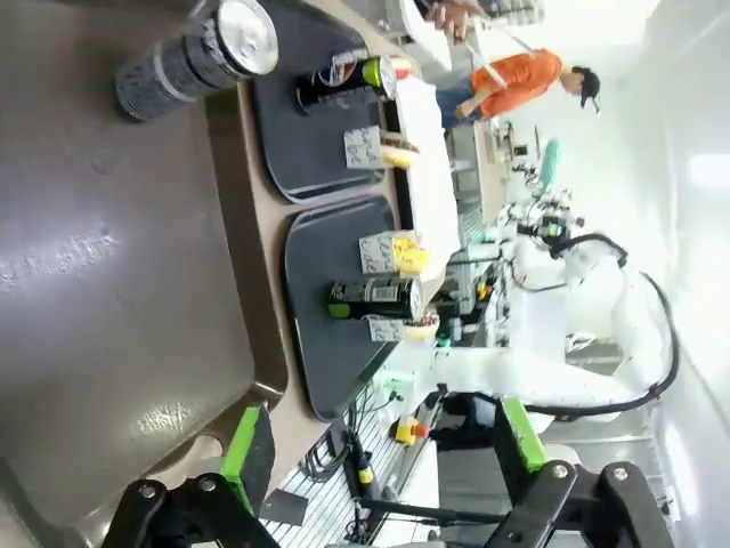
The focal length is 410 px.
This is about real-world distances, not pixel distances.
Measure the straight-line distance from point column 484, row 292 to point column 339, row 352. Round it.
Answer: around 230cm
How far does point column 339, row 352 lie from the point of view of this shot? Round it.
Answer: around 54cm
Which of point column 407, row 226 and point column 484, row 292 is at the front, depth-wise?
Answer: point column 407, row 226
